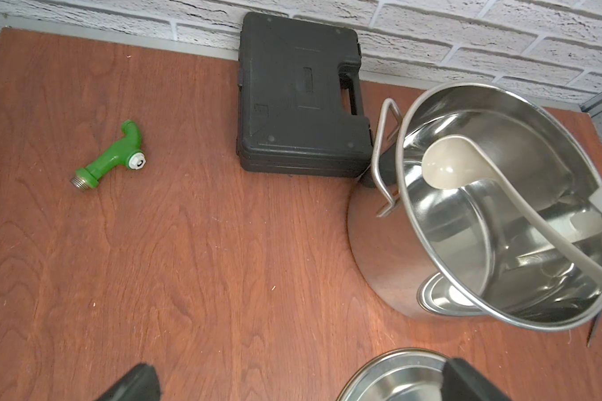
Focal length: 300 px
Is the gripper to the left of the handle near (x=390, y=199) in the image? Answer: Yes.
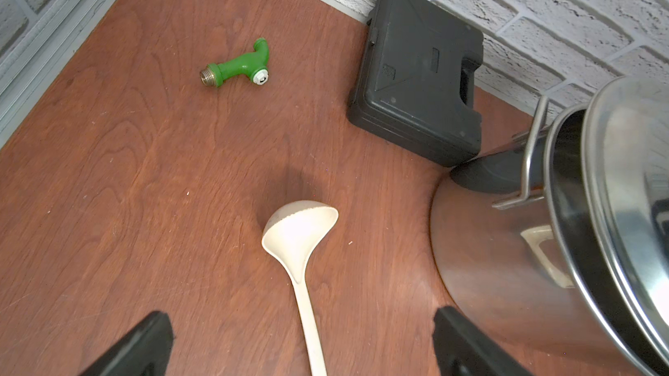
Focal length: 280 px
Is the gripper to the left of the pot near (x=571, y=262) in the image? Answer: Yes.
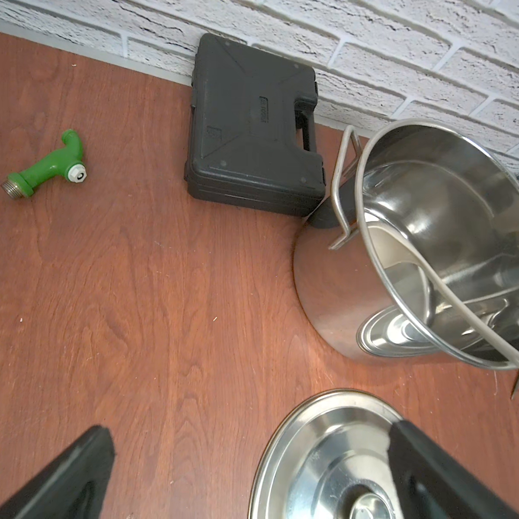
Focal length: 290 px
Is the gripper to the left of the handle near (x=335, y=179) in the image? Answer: Yes.
